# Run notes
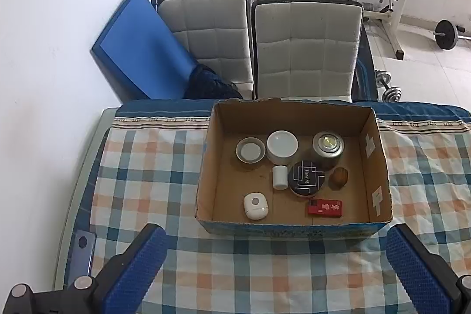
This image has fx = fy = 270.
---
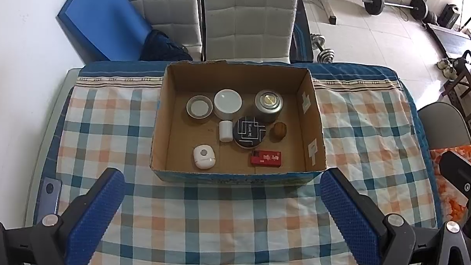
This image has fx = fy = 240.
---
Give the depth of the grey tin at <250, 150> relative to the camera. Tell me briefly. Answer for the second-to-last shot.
Around 55.4 cm.

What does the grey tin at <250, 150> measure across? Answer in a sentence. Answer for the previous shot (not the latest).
My estimate is 6.1 cm.

